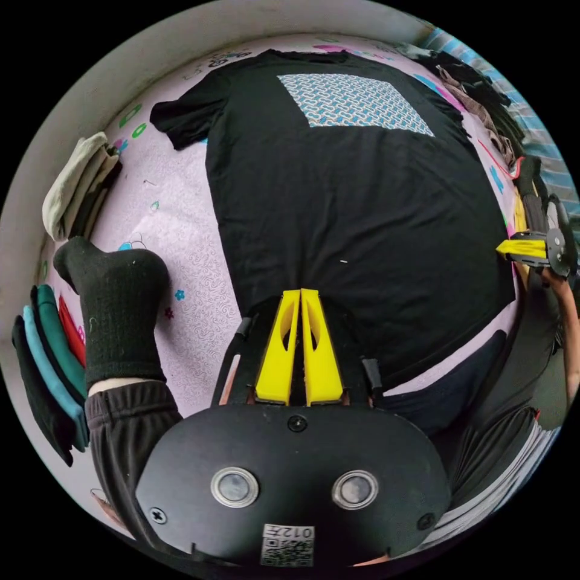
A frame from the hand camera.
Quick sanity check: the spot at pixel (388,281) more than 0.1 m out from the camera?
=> yes
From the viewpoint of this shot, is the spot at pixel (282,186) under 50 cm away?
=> yes
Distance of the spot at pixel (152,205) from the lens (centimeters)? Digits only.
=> 23.4
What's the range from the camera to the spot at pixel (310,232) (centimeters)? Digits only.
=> 24.1
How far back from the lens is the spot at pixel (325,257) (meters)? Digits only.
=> 0.244
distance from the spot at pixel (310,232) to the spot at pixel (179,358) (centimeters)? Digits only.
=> 32.2
